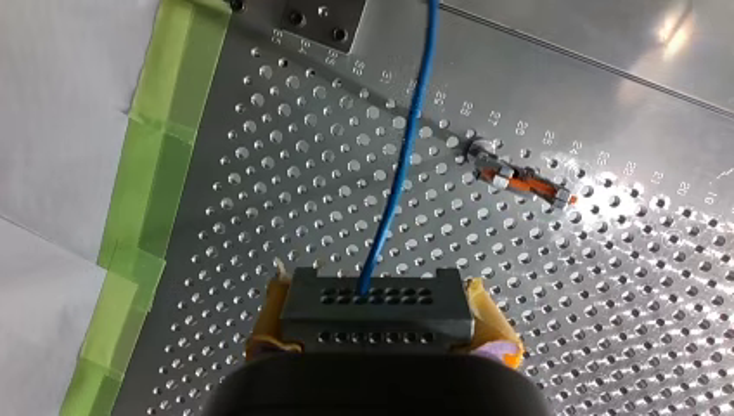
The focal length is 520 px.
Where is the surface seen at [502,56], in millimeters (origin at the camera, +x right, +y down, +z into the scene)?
(90, -112, 352)

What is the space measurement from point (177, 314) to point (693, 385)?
0.399 m

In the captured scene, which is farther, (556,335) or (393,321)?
(556,335)

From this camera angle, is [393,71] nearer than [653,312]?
Yes

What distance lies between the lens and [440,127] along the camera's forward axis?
365 mm

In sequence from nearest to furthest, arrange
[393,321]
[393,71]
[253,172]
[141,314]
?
1. [393,321]
2. [393,71]
3. [253,172]
4. [141,314]

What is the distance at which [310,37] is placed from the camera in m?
0.353

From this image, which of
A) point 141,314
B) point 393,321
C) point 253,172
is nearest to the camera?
point 393,321

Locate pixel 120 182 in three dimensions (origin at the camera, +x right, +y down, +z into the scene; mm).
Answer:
(-186, -30, 391)

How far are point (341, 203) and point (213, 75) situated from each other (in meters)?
0.127

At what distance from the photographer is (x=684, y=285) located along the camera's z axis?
1.239 ft

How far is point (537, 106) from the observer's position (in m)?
0.357

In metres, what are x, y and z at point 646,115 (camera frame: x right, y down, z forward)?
(0.187, -0.073, 0.354)

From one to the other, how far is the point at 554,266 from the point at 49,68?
0.394m

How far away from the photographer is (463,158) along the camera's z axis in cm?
37.3

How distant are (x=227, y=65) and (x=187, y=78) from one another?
0.031 meters

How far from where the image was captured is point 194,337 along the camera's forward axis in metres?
0.414

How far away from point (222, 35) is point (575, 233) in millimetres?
285

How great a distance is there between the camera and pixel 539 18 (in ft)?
1.132

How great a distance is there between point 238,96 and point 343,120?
77 millimetres

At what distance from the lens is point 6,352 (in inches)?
17.21

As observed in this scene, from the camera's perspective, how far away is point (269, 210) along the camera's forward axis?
387 millimetres

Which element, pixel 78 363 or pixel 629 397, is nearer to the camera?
pixel 629 397
